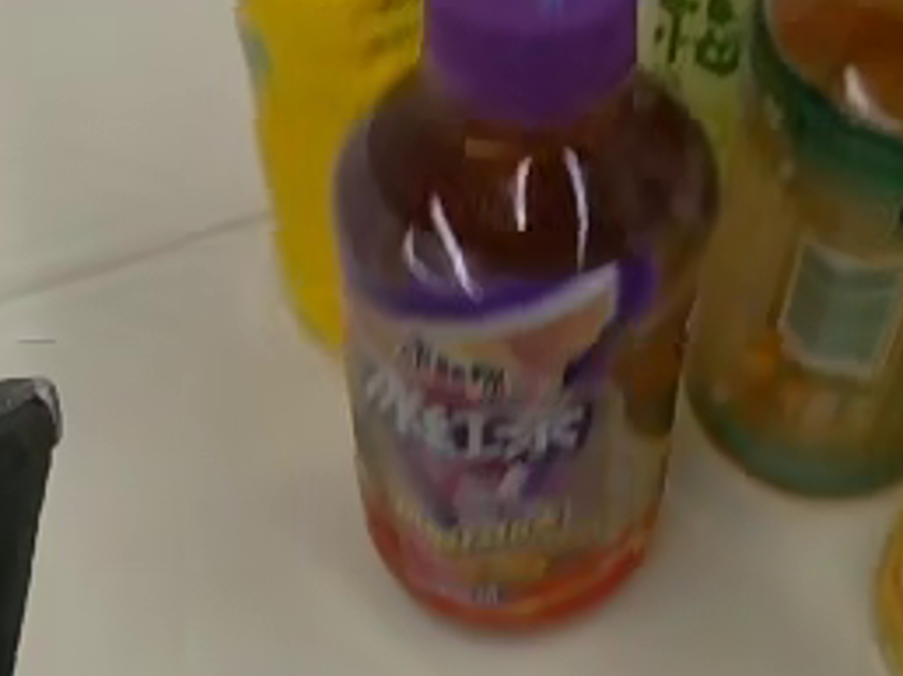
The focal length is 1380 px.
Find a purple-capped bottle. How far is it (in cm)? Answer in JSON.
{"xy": [523, 190], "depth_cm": 19.9}
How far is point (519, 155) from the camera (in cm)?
19.8
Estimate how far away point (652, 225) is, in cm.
20.4
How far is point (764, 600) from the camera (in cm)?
28.6
